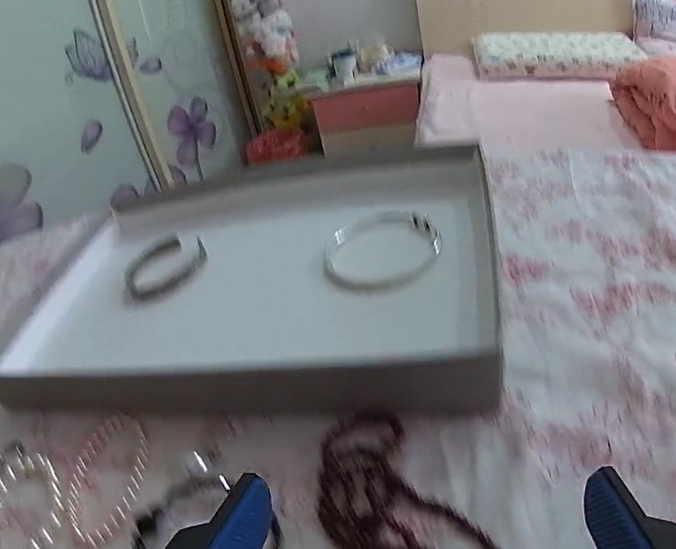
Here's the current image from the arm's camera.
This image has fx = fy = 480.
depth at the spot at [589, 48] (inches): 58.4
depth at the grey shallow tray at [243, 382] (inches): 7.5
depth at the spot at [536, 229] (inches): 10.8
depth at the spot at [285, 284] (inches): 11.2
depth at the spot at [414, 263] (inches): 10.6
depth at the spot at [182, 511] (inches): 7.0
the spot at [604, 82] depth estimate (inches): 55.2
